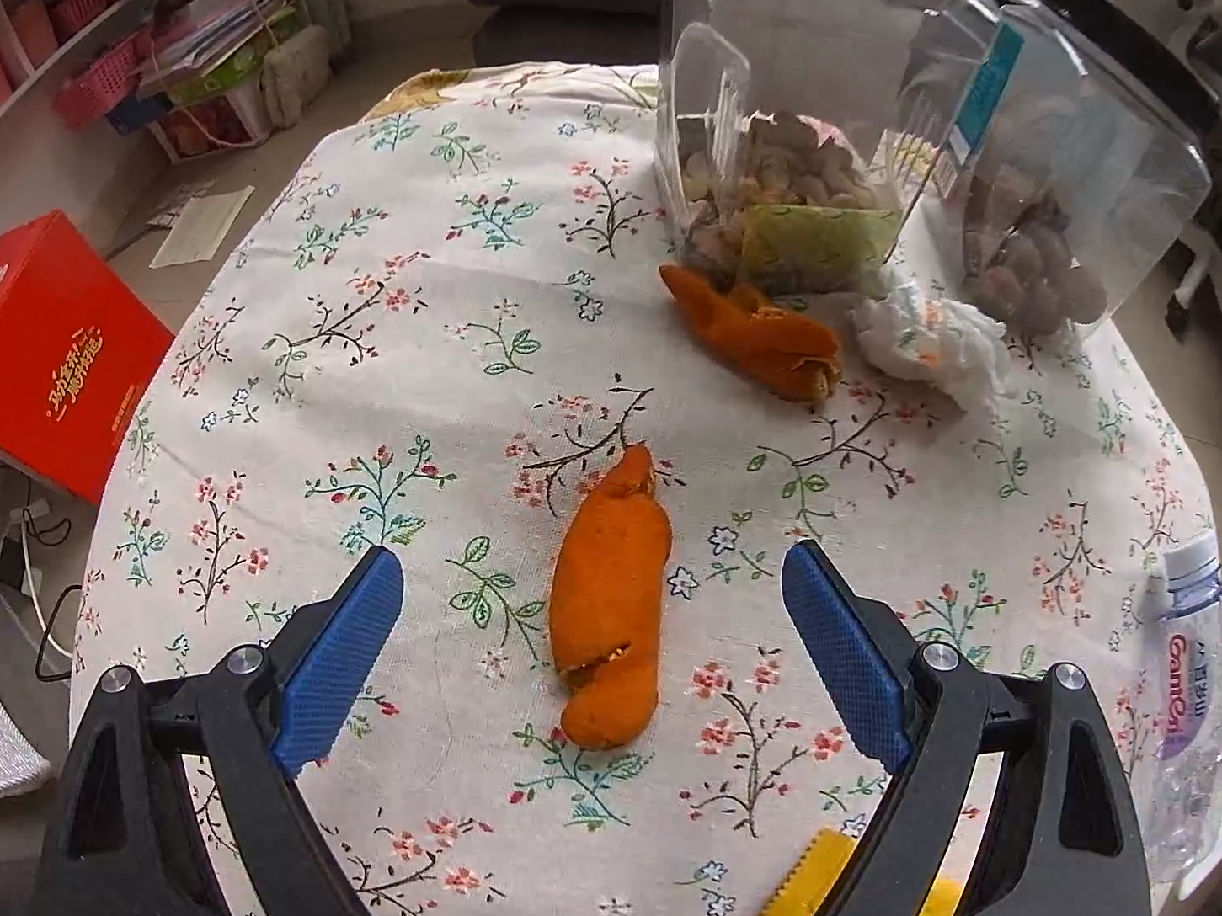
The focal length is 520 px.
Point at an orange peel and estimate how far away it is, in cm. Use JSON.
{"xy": [612, 610], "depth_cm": 12.8}
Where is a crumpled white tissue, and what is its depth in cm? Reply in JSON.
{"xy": [932, 345], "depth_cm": 14.2}
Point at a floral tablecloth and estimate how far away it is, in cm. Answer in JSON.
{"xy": [402, 362], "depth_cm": 18.7}
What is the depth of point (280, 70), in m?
0.672
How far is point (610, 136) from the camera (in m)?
0.233
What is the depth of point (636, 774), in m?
0.123
